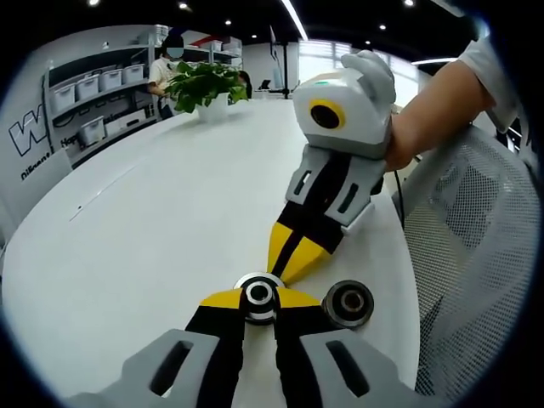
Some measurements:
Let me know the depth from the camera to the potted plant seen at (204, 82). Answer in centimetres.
I'd estimate 54.3 centimetres.
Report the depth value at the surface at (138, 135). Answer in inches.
About 27.0 inches.
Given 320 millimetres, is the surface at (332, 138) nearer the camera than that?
yes
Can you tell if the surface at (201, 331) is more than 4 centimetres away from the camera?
yes
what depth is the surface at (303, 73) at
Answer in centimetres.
384.8 centimetres or so.
